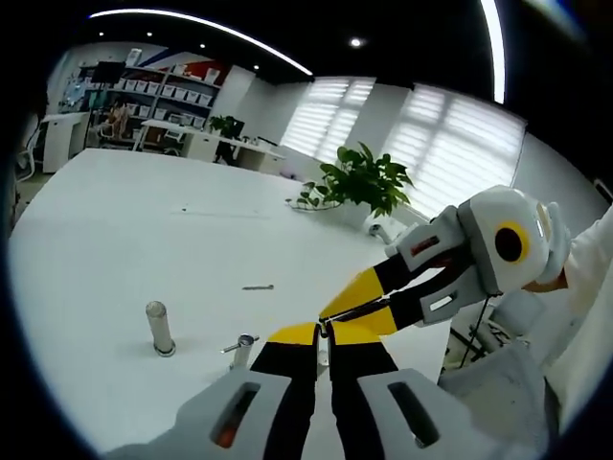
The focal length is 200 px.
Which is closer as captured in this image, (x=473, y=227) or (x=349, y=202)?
(x=473, y=227)

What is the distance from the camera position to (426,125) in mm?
2091

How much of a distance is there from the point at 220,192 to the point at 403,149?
2.419m

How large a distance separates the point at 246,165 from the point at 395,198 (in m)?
3.221

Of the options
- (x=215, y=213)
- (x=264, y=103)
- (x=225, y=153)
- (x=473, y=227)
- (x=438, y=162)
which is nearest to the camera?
(x=473, y=227)

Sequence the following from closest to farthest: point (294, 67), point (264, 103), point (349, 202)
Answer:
point (349, 202)
point (294, 67)
point (264, 103)

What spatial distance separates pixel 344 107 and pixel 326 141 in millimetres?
714

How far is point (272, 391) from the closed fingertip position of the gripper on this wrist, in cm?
7.1

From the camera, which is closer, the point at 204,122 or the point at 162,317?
the point at 162,317

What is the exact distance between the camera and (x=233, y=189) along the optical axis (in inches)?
26.16

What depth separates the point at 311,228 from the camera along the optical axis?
639 mm

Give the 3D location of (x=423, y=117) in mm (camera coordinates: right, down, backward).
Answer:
(1378, -1543, -2107)

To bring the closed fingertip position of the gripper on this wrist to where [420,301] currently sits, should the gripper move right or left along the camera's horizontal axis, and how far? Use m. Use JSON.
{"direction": "right", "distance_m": 0.066}

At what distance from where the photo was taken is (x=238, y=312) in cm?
23.4

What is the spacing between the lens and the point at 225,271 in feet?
0.958

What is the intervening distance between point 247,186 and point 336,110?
3.155 m

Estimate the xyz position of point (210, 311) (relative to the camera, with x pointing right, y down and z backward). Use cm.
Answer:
(-13.7, 9.7, -21.2)

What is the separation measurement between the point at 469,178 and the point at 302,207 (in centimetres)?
208.2

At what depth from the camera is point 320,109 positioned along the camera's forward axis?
3386 mm

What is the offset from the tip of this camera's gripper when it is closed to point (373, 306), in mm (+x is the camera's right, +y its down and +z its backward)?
(32, -10, -12)

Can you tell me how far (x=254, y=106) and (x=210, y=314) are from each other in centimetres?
560.7

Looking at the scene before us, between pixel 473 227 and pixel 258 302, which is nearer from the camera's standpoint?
pixel 473 227

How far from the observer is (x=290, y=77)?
391.9 centimetres

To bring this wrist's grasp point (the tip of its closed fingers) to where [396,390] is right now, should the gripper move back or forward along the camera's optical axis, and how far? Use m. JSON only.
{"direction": "back", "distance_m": 0.065}

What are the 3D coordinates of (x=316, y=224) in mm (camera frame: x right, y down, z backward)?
(-12, -31, -700)

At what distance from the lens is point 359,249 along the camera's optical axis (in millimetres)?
660

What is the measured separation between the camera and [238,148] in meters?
3.663
